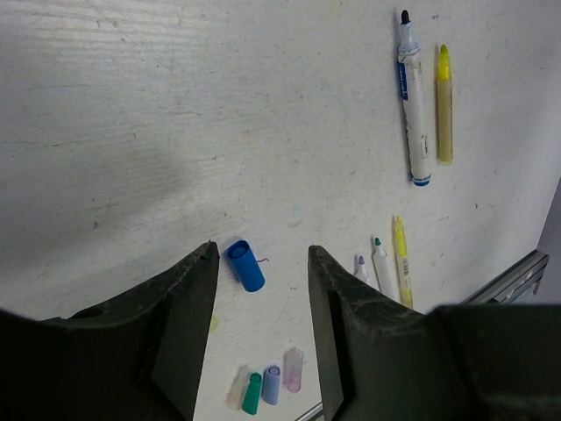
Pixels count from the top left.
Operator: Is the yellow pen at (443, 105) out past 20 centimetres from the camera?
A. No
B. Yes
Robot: B.
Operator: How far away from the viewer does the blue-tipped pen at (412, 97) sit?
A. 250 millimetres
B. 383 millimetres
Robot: A.
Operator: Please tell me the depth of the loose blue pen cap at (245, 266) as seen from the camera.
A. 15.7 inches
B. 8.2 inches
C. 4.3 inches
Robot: B.
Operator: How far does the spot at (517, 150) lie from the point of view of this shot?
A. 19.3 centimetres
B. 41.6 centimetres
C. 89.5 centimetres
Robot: B.
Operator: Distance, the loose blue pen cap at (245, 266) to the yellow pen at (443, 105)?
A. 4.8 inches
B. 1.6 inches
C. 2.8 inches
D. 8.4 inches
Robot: D.
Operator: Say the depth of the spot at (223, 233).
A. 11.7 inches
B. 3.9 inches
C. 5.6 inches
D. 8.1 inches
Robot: D.
